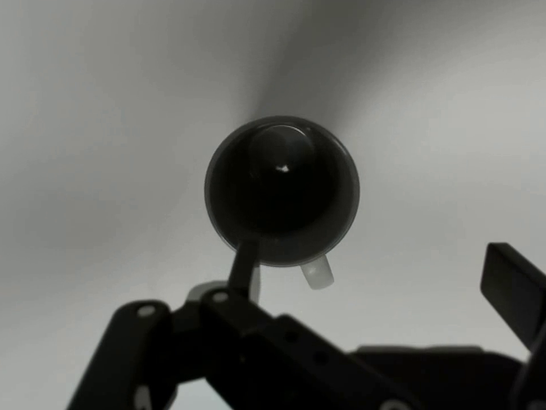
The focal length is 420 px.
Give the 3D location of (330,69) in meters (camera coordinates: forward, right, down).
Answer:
(0.330, 0.046, -0.108)

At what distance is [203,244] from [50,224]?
0.436 ft

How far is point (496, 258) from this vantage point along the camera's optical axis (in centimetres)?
14.5

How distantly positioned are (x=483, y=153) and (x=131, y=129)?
0.966 ft

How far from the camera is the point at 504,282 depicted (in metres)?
0.140

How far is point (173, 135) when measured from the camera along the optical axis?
0.350 m

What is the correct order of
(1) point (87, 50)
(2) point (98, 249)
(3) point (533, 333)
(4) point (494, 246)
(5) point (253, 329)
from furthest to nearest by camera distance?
(2) point (98, 249) → (1) point (87, 50) → (4) point (494, 246) → (3) point (533, 333) → (5) point (253, 329)

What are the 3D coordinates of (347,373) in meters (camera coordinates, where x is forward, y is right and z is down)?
(0.078, 0.014, 0.032)

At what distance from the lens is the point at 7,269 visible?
388 mm

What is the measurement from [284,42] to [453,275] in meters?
0.253

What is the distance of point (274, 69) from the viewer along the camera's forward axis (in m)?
0.332

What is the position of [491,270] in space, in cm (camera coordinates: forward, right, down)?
(15.0, 8.1, 2.4)

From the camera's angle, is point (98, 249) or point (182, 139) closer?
point (182, 139)

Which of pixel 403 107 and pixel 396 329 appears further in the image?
pixel 396 329

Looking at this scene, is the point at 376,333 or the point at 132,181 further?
the point at 376,333

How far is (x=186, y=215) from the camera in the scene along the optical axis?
1.209 feet

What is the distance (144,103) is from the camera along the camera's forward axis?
0.344m

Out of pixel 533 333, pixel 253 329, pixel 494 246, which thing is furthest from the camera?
pixel 494 246

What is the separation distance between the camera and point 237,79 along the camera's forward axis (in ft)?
1.100

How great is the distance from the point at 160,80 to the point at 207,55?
42mm

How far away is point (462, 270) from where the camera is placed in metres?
0.374

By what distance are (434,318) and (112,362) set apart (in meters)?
0.360

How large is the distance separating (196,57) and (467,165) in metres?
0.240
